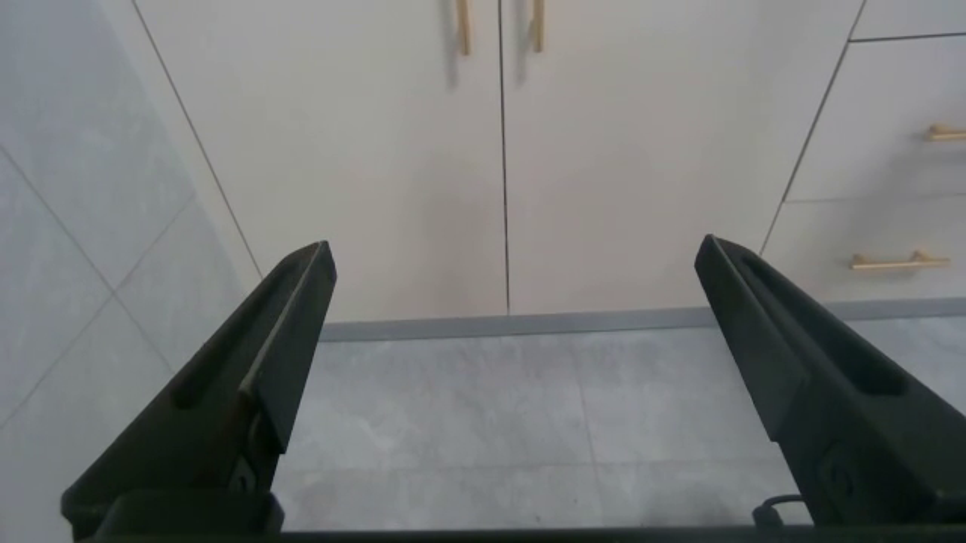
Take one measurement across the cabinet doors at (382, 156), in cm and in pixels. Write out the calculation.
True size ≈ 37.0 cm
Edges: (209, 162), (501, 152)
Apparent size = √((501 − 209)² + (162 − 152)²) = 292 px
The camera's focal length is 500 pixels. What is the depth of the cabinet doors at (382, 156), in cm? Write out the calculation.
Distance from the camera = focal length × true size ÷ apparent size = 500 × 37.0 ÷ 292 = 63.4 cm
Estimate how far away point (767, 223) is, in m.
0.694
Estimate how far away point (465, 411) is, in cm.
84.4
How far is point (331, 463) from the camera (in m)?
0.792
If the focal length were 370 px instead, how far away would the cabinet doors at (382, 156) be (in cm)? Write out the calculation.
Distance from the camera = focal length × true size ÷ apparent size = 370 × 37.0 ÷ 292 = 46.9 cm
